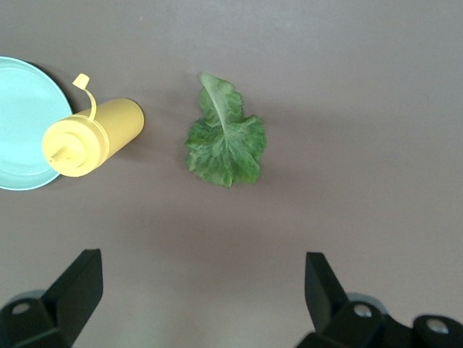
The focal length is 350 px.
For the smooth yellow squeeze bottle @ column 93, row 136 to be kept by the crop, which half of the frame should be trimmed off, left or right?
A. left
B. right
B
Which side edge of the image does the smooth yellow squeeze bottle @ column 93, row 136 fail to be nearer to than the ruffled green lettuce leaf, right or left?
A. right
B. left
A
